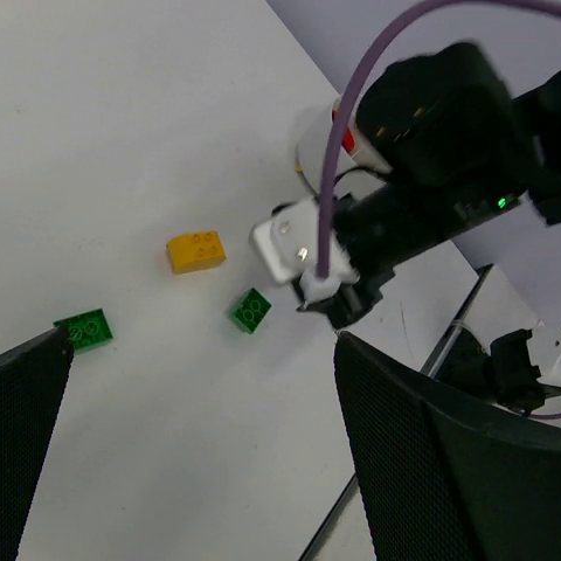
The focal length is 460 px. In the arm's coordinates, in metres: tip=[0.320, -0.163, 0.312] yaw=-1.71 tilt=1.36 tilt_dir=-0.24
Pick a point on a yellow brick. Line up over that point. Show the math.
Yellow brick: pixel (198, 250)
Where the gripper would land: (56, 440)
Offset right in the picture: about 0.107 m
Offset up in the picture: about 0.196 m
Picture right, in the arm's axes = (cos(yaw), sin(yaw)) = (cos(-1.71), sin(-1.71)) = (-0.139, -0.990)
Picture up, in the arm's axes = (-sin(yaw), cos(yaw)) = (0.990, -0.139)
Move = offset right * picture right + offset up * picture up = 0.107 * (-0.139, -0.990) + 0.196 * (0.990, -0.139) = (0.179, -0.133) m
New position = tip + move = (0.320, -0.163) + (0.179, -0.133) = (0.499, -0.296) m
Length of the move = sqrt(0.179^2 + (-0.133)^2) = 0.223 m
Lined up to begin with (within 0.02 m)? 0.223 >= 0.02, so no
